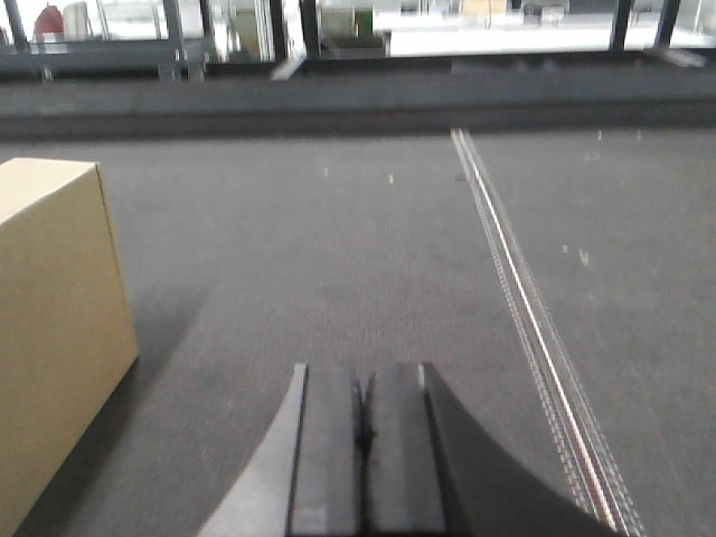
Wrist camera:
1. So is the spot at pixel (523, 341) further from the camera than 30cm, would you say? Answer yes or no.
yes
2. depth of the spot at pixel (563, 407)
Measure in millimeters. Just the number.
356
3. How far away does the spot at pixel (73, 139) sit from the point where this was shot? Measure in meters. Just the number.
0.935
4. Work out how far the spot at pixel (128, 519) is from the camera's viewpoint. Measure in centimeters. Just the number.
29.9
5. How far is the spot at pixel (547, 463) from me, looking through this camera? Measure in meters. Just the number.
0.318
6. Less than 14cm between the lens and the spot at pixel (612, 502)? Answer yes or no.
no
